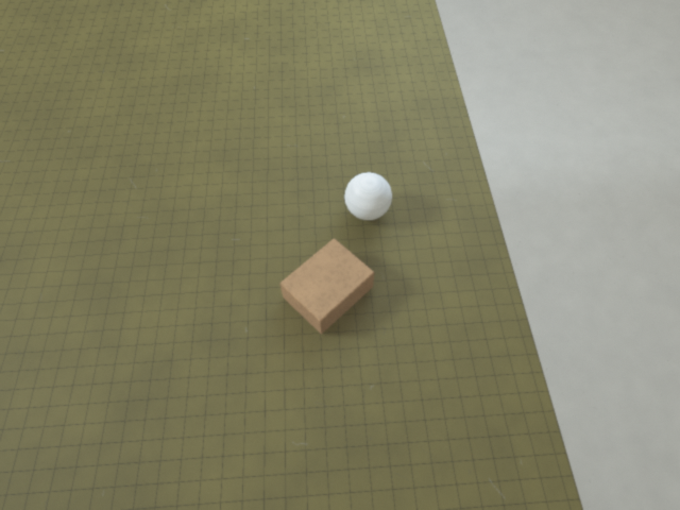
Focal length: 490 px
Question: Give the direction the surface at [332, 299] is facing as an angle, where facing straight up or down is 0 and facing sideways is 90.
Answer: roughly 1°

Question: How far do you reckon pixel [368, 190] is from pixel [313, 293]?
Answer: roughly 4.1 inches

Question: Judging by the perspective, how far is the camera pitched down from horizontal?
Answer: roughly 59°

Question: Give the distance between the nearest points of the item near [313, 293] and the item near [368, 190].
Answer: roughly 1.4 inches

